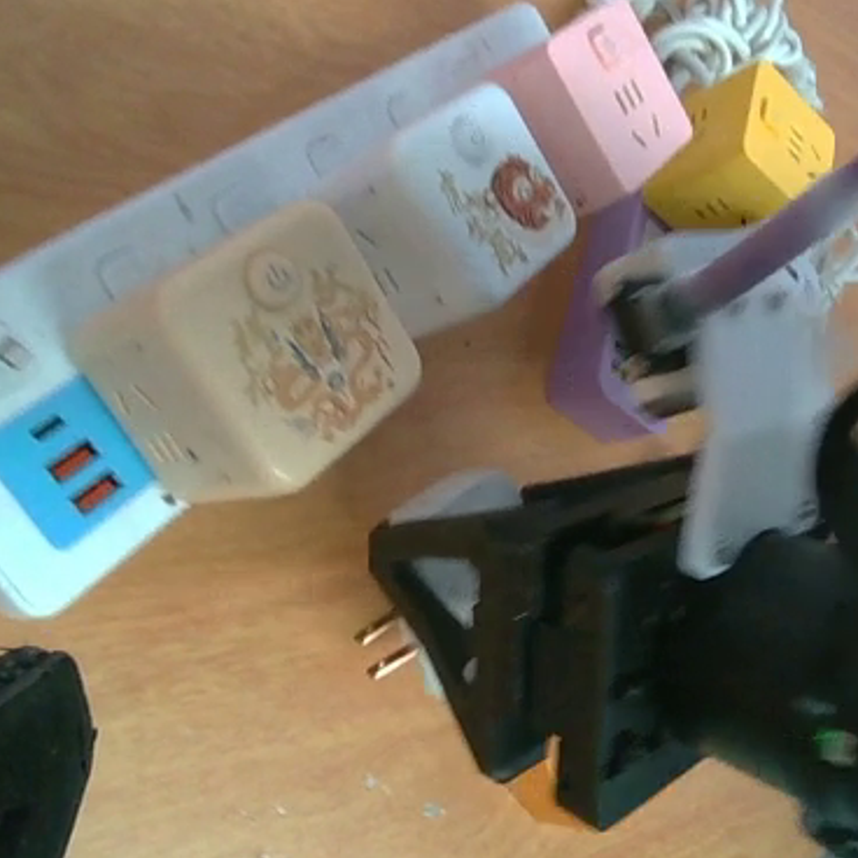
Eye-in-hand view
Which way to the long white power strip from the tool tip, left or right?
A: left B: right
A
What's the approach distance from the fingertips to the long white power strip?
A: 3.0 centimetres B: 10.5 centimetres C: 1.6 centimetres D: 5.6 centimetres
B
